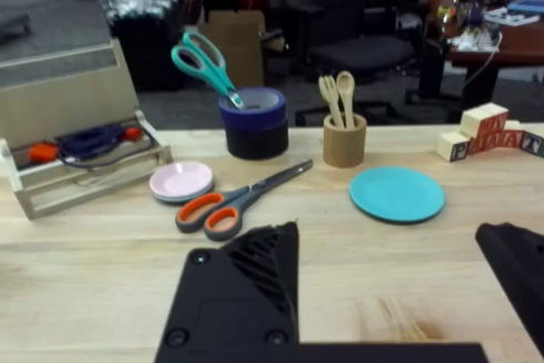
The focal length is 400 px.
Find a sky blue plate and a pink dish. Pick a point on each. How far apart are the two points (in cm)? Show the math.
Sky blue plate: pixel (395, 193), depth ≈ 50.5 cm
Pink dish: pixel (180, 179), depth ≈ 52.0 cm
Difference across the image ≈ 27.5 cm
Depth difference = 52.0 - 50.5 = 1.5 cm
Straight-line distance = √(difference across the image² + depth difference²) = √(27.5² + 1.5²) = 27.5 cm
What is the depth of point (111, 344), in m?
0.340
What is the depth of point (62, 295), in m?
0.385
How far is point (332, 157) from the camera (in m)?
0.558
